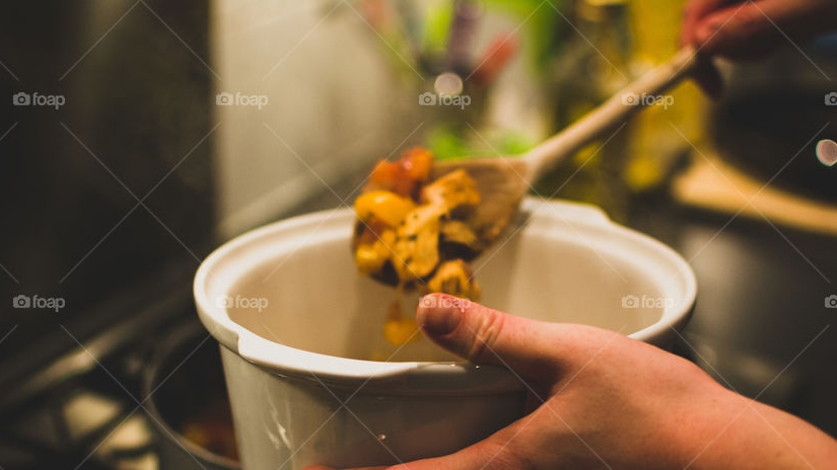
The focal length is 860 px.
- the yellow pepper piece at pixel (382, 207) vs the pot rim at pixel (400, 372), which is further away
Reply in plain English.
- The yellow pepper piece is deeper.
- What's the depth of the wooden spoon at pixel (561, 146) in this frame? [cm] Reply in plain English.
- Depth: 42.0 centimetres.
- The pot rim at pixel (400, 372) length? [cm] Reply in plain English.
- That's around 18.0 centimetres.
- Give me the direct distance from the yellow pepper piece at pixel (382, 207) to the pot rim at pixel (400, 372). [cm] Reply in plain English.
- Roughly 10.6 centimetres in a straight line.
